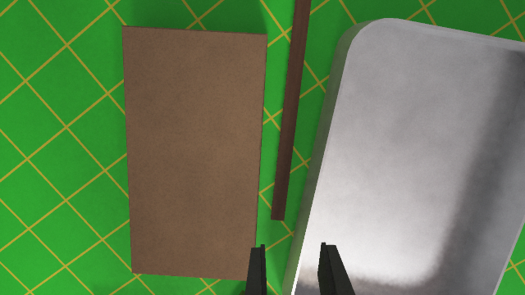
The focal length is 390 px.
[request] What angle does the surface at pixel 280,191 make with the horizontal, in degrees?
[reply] 0 deg
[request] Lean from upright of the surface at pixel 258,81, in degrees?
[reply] 88 deg
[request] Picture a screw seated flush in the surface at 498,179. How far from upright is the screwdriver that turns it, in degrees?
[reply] 90 deg
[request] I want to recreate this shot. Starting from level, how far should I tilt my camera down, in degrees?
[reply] 74 deg
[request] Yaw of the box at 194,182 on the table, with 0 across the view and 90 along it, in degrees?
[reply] 87 deg
